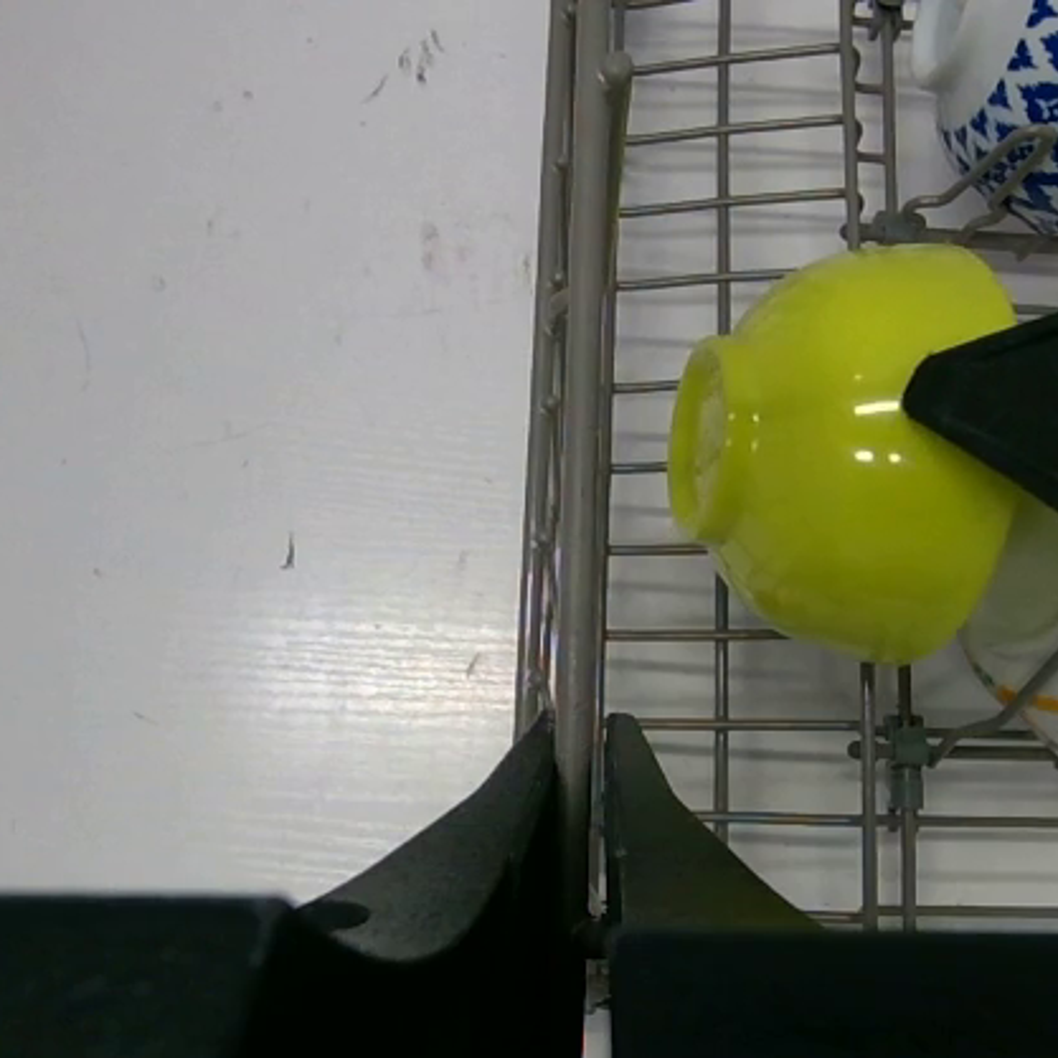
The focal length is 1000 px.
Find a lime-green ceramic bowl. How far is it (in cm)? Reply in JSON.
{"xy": [843, 518], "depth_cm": 22.5}
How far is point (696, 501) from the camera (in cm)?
25.8
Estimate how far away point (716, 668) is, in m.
0.36
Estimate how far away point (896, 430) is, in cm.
21.7
